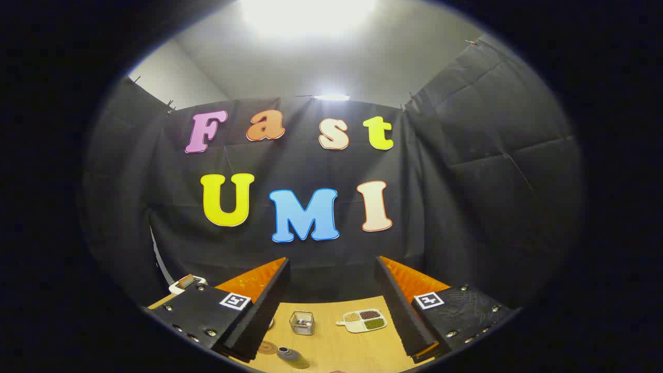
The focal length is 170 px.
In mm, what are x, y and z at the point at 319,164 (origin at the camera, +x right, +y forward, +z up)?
(-64, 880, 131)

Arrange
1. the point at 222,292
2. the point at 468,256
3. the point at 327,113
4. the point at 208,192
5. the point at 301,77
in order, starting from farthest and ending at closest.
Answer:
the point at 301,77, the point at 327,113, the point at 208,192, the point at 468,256, the point at 222,292

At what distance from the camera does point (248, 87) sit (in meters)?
1.858

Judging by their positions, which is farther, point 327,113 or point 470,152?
point 327,113

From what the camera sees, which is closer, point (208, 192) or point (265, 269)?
point (265, 269)

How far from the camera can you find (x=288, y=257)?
745mm

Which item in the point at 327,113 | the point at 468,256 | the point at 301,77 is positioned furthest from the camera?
the point at 301,77

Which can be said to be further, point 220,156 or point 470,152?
point 220,156

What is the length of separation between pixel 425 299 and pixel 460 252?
0.729 metres

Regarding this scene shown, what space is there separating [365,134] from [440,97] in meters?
0.524

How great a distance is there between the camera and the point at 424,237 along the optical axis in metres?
0.774

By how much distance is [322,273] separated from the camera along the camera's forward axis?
74.5cm

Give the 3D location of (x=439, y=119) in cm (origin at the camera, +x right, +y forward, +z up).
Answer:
(54.2, 67.6, 39.5)

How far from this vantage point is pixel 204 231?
702 millimetres

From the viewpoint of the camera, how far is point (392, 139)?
990 millimetres

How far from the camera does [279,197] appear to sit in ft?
2.634

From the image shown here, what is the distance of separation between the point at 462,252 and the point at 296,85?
2.615 m

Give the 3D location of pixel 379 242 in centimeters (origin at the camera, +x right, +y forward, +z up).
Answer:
(24.5, 80.3, -32.4)

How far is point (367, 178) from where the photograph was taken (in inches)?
35.20

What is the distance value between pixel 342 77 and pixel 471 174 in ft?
6.987

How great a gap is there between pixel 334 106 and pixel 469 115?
80.7 centimetres

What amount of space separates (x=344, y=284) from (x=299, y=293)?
0.802ft

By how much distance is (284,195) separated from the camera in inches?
31.87
